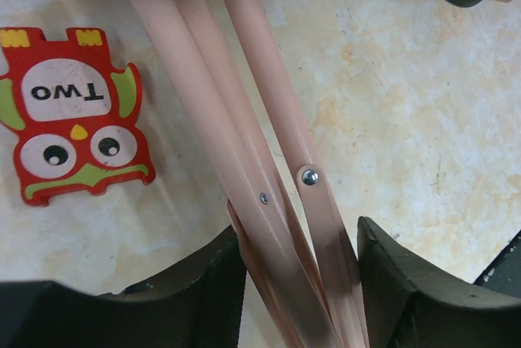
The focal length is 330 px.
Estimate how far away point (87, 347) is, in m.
0.045
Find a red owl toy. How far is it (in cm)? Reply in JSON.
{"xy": [65, 99], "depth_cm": 13.2}
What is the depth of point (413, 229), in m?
0.246
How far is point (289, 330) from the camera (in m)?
0.130
